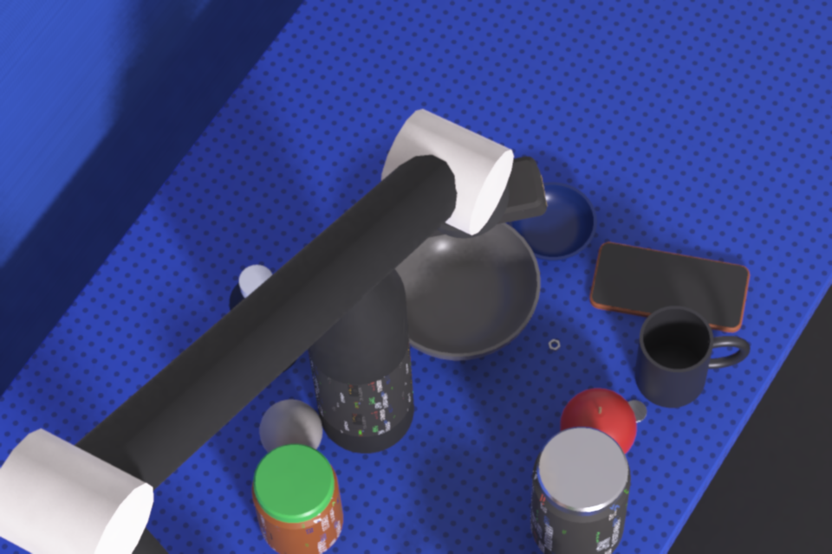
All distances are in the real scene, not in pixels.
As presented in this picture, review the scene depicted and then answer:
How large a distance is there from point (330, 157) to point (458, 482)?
0.36 meters

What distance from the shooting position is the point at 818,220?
86.33 inches

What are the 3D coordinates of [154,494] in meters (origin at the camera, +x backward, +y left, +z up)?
(-2.087, 0.237, -0.198)

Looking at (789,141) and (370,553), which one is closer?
(370,553)

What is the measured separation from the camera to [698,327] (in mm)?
2080

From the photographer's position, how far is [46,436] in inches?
48.58

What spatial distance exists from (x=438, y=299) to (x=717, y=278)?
26.2 centimetres

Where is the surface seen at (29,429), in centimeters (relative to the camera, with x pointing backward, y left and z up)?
(-211.9, 35.6, -14.1)

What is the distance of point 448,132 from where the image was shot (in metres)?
1.51

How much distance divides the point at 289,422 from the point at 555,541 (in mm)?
260

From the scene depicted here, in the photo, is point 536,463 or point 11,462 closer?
point 11,462

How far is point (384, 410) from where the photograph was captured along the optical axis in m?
2.02

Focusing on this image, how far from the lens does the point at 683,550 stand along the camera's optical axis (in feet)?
8.99

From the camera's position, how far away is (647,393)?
210.3cm

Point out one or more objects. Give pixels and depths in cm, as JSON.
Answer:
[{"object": "phone", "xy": [669, 284], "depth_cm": 215.8}]

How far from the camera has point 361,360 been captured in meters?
1.92

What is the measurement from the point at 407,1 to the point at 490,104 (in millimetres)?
147

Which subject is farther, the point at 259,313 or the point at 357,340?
the point at 357,340
